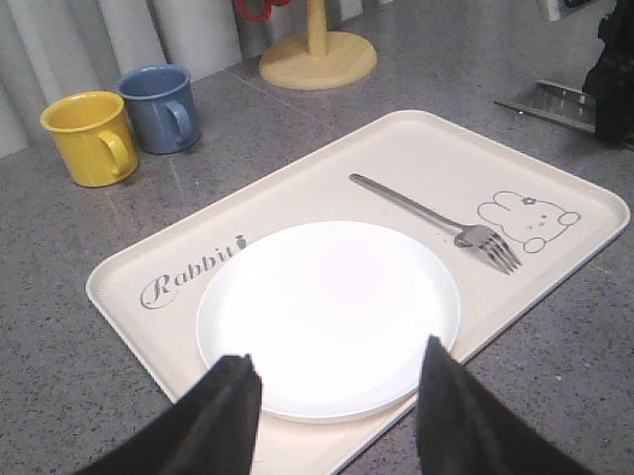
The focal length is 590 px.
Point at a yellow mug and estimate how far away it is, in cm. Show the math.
Pixel: (87, 125)
Edge pixels: (78, 94), (101, 186)
Size in pixels = √((101 − 78)² + (186 − 94)²) = 95 px
Actual size ≈ 9.2 cm
Distance = focal length × actual size / size in pixels = 590 × 9.2 / 95 = 57.1 cm
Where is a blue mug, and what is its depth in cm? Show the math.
Pixel: (157, 93)
Edge pixels: (150, 67), (165, 152)
Size in pixels = √((165 − 150)² + (152 − 67)²) = 86 px
Actual size ≈ 9.1 cm
Distance = focal length × actual size / size in pixels = 590 × 9.1 / 86 = 62.4 cm
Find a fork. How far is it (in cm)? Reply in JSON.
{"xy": [475, 235], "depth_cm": 48.1}
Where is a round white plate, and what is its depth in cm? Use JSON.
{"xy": [333, 304], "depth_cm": 43.3}
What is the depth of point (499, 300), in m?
0.430
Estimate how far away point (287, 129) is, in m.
0.640
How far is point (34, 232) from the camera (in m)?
0.536
